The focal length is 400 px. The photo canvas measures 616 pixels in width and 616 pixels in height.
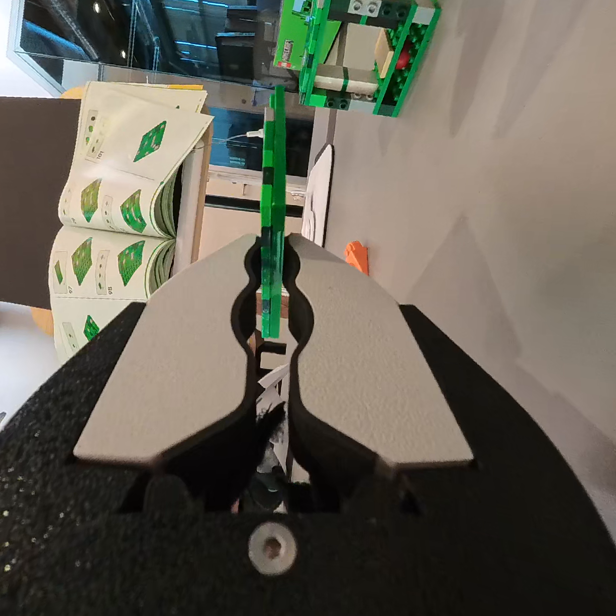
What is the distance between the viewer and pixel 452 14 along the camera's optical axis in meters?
0.194

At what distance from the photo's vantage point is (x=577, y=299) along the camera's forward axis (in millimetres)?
115

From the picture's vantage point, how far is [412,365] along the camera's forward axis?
0.084 metres

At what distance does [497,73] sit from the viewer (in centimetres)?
15.5

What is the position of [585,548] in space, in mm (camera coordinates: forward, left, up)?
(61, -35, -31)

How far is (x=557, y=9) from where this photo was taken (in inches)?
4.96

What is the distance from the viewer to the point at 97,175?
0.461 metres

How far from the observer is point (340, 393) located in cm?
7.7

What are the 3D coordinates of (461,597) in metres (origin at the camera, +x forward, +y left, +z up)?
(0.052, -0.017, -0.032)

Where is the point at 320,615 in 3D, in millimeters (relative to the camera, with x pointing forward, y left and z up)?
(49, -1, -33)

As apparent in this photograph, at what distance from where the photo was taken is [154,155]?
0.438 meters

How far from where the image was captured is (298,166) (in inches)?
153.85
